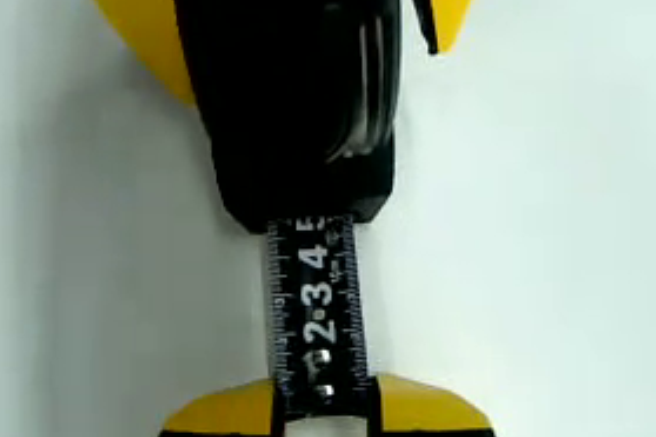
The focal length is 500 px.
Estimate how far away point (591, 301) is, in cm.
12.8
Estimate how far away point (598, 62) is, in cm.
16.3
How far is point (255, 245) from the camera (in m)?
0.14
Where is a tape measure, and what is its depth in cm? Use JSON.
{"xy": [320, 379], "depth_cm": 11.1}
